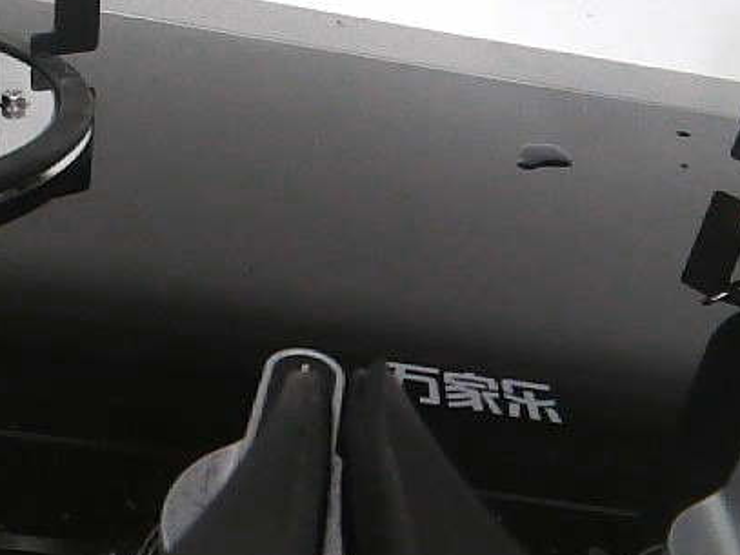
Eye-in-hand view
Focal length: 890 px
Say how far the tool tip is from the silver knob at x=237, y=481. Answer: roughly 3.3 cm
